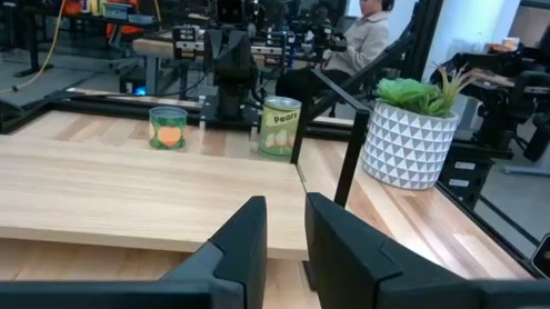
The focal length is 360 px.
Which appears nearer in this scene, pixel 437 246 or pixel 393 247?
pixel 393 247

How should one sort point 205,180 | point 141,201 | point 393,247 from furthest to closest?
1. point 205,180
2. point 141,201
3. point 393,247

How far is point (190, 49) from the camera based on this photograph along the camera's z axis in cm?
59.5

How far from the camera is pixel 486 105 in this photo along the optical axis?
2.677 feet

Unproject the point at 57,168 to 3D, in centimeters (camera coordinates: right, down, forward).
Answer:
(-24.2, 1.5, 38.2)

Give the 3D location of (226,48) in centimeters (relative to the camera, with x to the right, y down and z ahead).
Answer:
(-7.5, -16.2, 54.0)

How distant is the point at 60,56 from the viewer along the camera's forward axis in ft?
11.580

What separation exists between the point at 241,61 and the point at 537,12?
4126 mm

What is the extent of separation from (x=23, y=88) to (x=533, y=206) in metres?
4.074

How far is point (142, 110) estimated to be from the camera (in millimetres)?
710

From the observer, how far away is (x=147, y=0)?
334.6 centimetres

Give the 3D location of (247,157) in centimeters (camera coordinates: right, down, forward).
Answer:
(-4.8, 0.4, 60.8)

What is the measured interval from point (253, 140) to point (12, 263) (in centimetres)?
44.9

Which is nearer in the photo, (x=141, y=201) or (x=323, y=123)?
(x=141, y=201)

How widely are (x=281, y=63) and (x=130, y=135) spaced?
28.9 cm

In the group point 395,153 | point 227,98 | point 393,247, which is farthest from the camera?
point 227,98

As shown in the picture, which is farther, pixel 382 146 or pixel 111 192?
pixel 382 146

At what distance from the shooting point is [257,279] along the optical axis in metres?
0.069

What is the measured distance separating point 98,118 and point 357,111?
554mm

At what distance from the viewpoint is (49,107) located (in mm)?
651

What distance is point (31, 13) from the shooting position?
10.276 ft

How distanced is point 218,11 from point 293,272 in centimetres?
42.2

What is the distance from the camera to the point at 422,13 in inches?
28.04
